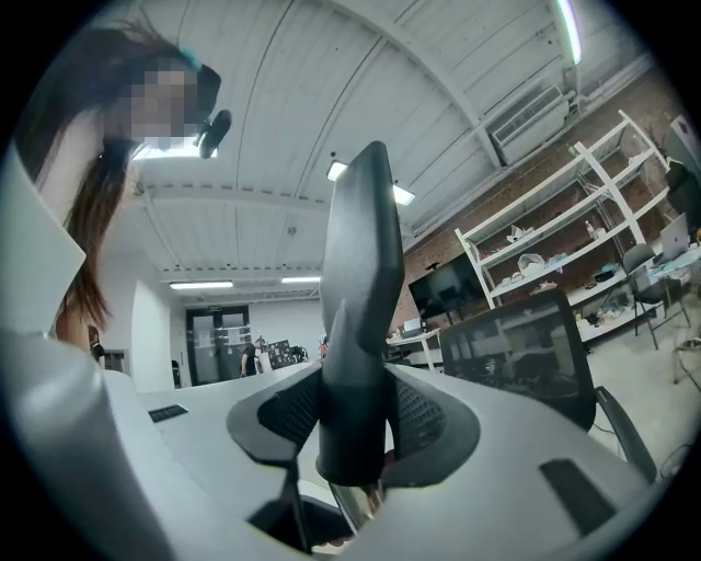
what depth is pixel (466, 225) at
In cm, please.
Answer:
260.6 cm
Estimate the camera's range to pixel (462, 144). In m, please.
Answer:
1.495 m
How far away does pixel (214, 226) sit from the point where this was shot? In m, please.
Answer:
2.056 m
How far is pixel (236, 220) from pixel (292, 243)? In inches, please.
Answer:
46.5 in
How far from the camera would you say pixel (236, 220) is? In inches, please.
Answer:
84.2 in
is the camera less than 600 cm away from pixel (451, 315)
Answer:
yes
